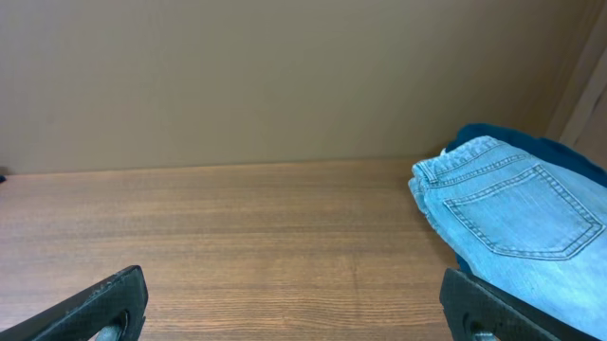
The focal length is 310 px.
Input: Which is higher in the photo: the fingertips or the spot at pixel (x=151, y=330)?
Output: The fingertips.
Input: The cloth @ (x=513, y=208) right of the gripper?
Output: Yes.
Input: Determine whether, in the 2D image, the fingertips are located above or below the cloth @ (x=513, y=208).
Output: Below.
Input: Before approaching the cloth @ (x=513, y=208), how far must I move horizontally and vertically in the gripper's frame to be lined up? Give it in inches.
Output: right by 10, down by 5
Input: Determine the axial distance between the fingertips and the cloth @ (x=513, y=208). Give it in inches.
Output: 10
